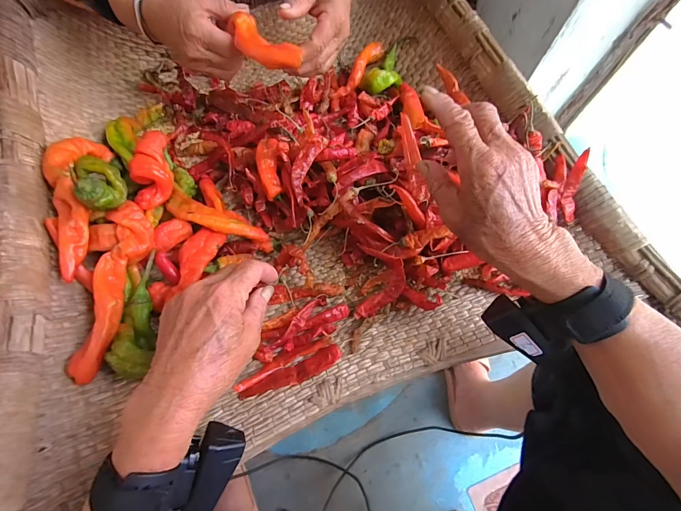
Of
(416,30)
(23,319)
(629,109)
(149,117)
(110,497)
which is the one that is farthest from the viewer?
(629,109)

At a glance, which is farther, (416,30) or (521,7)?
(521,7)

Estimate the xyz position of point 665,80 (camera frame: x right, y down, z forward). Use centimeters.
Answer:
(70.7, -38.2, 73.3)

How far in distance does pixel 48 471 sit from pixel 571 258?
41.9 cm

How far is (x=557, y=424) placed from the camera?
33.0 cm

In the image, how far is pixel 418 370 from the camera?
1.115 feet

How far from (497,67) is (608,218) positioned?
0.769 ft

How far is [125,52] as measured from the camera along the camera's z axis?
1.616ft

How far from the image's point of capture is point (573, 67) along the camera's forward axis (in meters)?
0.770

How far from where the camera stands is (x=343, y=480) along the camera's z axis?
2.053ft

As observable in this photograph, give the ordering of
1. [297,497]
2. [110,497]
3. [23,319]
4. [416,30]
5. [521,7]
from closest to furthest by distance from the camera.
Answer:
[110,497] → [23,319] → [416,30] → [297,497] → [521,7]

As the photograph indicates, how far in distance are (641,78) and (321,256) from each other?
0.895m

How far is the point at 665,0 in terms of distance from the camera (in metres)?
0.657

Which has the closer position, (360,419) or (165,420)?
(165,420)

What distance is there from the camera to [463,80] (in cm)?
48.0

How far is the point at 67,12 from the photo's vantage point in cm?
43.1

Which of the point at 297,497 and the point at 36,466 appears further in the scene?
the point at 297,497

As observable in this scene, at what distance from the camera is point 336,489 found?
2.044 ft

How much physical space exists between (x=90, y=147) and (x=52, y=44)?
0.167 m

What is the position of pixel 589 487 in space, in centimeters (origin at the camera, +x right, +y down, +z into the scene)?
(21.8, 20.3, 29.4)

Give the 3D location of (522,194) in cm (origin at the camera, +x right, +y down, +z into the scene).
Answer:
(13.1, -4.4, 24.3)

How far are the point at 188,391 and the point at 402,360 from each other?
0.653 ft

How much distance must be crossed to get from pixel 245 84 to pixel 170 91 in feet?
0.363
